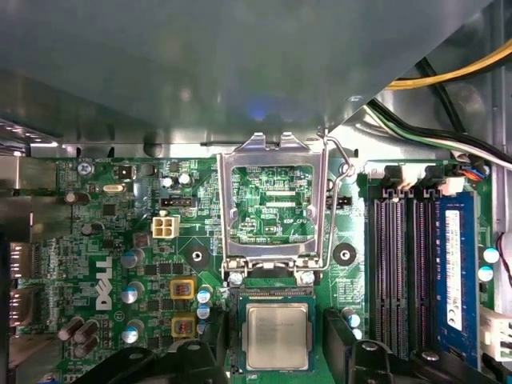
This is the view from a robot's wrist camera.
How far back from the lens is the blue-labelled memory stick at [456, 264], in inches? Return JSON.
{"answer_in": 5.6}
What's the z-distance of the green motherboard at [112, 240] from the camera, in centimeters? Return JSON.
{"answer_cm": 15.7}
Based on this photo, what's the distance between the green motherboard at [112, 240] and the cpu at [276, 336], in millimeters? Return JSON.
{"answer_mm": 93}
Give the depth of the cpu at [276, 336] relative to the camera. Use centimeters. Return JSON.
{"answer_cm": 15.2}
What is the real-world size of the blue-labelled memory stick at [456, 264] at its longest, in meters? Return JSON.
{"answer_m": 0.071}
